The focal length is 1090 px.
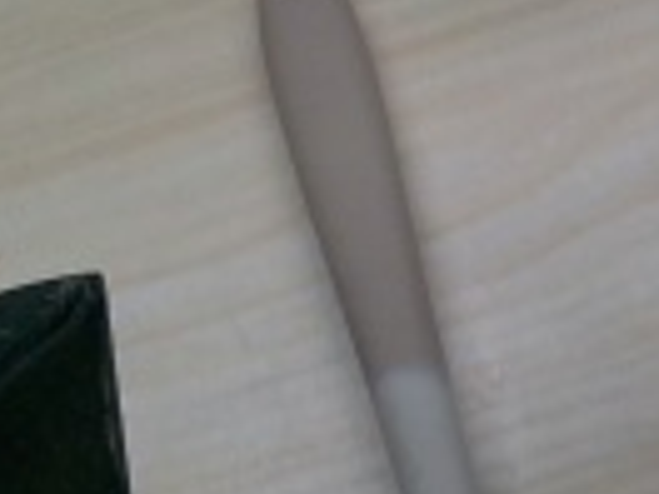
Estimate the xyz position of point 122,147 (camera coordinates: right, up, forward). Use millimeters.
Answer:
(-47, 23, 269)

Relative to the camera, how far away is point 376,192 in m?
0.23

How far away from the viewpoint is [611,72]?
25.1 centimetres

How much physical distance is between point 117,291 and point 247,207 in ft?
0.11

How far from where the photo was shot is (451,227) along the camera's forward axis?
0.794 ft

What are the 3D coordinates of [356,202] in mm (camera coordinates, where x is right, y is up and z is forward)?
(7, 9, 232)

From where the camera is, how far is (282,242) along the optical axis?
0.818ft

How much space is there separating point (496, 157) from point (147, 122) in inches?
3.29

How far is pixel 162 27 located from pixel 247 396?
100 mm

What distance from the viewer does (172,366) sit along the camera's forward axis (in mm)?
242

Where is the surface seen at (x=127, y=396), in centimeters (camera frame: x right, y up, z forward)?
(-4.2, -3.2, 24.1)

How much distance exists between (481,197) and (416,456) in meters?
0.07

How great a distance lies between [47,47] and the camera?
0.938ft

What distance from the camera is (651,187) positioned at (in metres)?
0.24

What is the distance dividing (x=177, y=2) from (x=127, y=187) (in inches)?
2.05

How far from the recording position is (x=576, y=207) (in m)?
0.24

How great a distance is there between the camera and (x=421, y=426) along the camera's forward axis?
0.674ft

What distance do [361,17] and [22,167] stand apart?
0.286 ft
